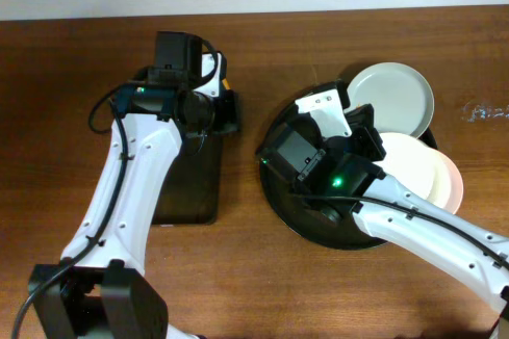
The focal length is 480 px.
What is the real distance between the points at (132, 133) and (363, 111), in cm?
33.3
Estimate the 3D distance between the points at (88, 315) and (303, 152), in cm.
28.2
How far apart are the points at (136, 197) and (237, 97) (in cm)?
29.2
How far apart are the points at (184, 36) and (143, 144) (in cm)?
17.2
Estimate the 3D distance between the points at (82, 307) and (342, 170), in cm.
30.1
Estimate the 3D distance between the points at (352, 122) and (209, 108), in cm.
20.4
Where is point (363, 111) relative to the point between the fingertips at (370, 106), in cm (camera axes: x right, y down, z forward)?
-1.2, 1.1, -3.5
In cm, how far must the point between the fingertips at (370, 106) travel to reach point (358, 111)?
6.2
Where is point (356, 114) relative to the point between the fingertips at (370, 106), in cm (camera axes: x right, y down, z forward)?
-2.6, 1.9, -7.1
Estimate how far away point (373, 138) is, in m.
0.648
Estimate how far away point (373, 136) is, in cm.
64.7
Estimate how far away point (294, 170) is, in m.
0.585
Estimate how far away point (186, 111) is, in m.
0.562
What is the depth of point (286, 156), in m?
0.569
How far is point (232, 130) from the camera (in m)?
0.719
